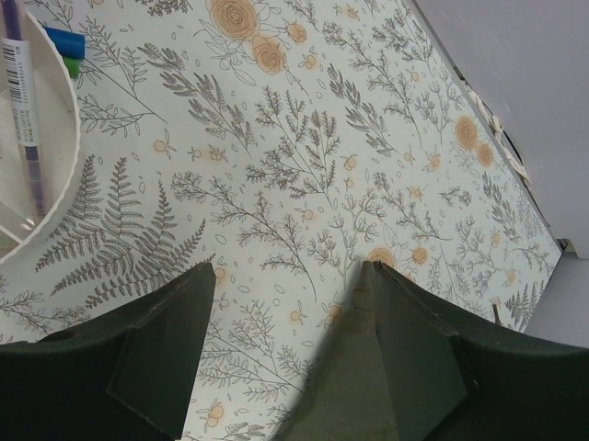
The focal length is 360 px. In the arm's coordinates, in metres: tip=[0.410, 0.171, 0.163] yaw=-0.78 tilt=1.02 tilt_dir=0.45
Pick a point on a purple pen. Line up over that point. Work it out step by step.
Purple pen: at (15, 43)
Where the gripper would land: (204, 259)
Offset right in the image ≈ -0.105 m
Offset up in the image ≈ 0.096 m
Image right, in the arm's axes = (cos(yaw), sin(yaw)) = (cos(-0.78), sin(-0.78)) = (0.711, -0.703)
Image up, in the arm's axes = (-sin(yaw), cos(yaw)) = (0.703, 0.711)
Move = offset right × image right + offset up × image up = -0.105 × (0.711, -0.703) + 0.096 × (0.703, 0.711) = (-0.007, 0.142) m
Goal = tip + move = (0.410, 0.171) + (-0.007, 0.142) = (0.403, 0.313) m
Length of the move = √((-0.007)² + 0.142²) = 0.142 m
Already lined up (within 0.02 m)? 0.142 ≥ 0.02, so no
